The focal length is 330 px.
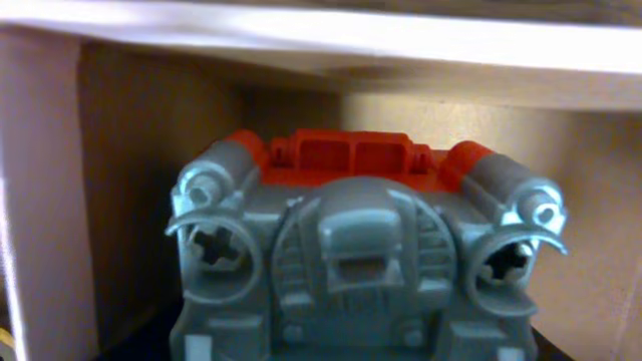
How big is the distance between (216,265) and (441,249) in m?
0.041

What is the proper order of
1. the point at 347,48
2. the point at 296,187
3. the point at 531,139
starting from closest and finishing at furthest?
the point at 347,48
the point at 296,187
the point at 531,139

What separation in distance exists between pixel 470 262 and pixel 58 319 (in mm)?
77

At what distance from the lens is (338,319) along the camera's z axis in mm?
62

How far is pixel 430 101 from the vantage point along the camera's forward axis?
0.135 metres

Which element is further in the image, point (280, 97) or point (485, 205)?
point (280, 97)

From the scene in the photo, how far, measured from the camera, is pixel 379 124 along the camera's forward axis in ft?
0.460

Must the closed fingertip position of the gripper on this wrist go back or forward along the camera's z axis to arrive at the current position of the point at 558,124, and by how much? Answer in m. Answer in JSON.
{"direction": "forward", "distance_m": 0.042}

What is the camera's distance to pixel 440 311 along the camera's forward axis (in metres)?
0.062

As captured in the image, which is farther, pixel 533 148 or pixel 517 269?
pixel 533 148

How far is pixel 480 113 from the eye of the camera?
138 millimetres

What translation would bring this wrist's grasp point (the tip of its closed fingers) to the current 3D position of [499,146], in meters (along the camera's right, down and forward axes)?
(0.079, -0.049, 0.046)

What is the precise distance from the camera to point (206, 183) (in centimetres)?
5.8

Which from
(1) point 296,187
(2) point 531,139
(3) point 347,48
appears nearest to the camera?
(3) point 347,48

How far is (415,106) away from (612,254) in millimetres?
112

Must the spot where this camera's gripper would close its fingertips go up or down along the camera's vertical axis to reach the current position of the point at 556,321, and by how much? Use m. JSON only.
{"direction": "down", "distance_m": 0.033}

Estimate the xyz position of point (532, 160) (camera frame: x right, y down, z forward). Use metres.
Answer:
(0.093, -0.008, 0.141)

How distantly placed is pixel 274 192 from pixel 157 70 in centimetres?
5.0

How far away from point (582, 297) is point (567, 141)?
7.4 centimetres

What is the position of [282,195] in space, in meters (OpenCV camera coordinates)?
(-0.007, 0.003, 0.064)

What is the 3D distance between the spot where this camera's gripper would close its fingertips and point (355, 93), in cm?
8.3

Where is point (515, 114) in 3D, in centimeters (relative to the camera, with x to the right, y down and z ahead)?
(8.4, -2.7, 13.7)

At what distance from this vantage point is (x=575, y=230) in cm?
14.5

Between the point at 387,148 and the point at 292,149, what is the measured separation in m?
0.025

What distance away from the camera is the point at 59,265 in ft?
0.197

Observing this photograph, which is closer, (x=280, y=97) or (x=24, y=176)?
(x=24, y=176)

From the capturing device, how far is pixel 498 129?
0.456ft
